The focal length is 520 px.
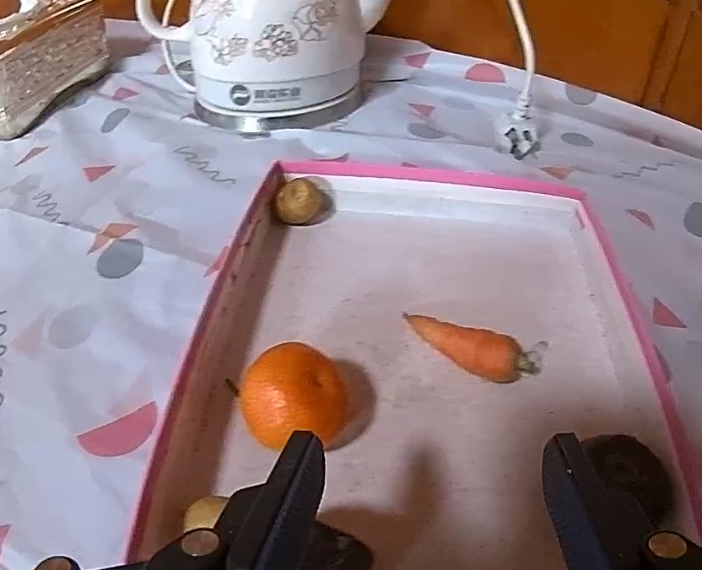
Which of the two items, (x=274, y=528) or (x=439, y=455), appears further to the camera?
(x=439, y=455)

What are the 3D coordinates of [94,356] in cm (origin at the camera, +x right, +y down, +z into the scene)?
(-12.6, 3.3, 23.0)

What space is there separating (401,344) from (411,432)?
4.7cm

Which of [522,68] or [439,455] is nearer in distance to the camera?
[439,455]

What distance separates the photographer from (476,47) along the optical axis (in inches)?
18.65

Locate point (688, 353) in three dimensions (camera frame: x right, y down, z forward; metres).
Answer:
(0.184, 0.037, 0.239)

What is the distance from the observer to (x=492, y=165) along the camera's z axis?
0.33 m

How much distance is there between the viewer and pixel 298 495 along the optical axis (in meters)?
0.10

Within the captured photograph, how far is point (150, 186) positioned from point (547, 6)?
0.39 meters

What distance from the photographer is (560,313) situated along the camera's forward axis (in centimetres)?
25.1

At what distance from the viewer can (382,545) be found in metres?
0.17

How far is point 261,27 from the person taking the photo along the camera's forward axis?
1.136 feet

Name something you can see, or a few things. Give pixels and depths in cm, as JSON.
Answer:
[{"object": "silver tissue box", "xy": [24, 66], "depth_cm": 40.1}, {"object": "pink-rimmed white tray", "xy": [623, 305], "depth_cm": 22.4}, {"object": "small brown fruit", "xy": [299, 201], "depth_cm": 28.8}, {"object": "white electric kettle", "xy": [280, 21], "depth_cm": 34.5}, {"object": "carrot", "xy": [466, 348], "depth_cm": 21.5}, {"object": "dark round fruit", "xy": [630, 469], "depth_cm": 15.8}]

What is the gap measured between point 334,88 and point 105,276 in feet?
0.79

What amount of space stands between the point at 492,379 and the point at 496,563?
0.08 meters

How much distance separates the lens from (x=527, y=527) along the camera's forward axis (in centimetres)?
16.7

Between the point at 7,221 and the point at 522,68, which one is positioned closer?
the point at 7,221

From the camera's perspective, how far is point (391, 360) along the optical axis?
0.23m
